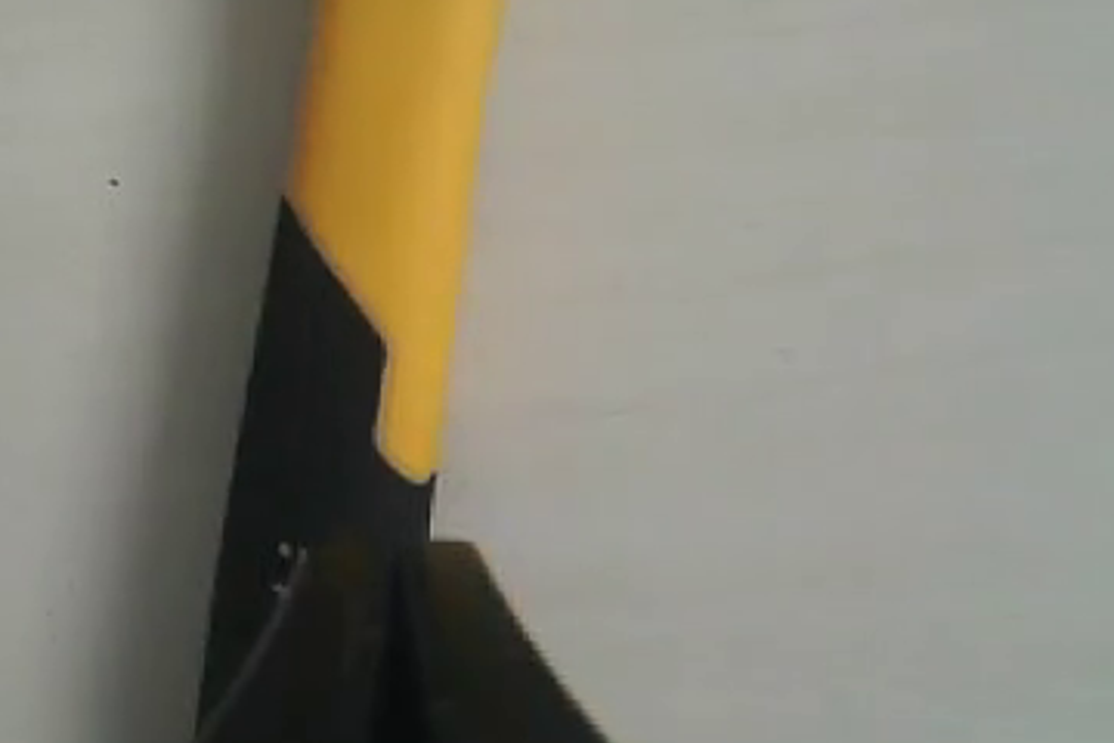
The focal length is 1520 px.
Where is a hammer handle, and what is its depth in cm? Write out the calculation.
Location: (351, 379)
Endpoints: (287, 197), (467, 226)
Size in pixels = sqrt((467 - 287)^2 + (226 - 197)^2) = 182 px
Actual size: about 2.5 cm
Depth = focal length * actual size / size in pixels = 1520 * 2.5 / 182 = 20.9 cm
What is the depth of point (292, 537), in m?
0.21
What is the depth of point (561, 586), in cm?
23.2
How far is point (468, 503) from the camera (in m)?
0.23
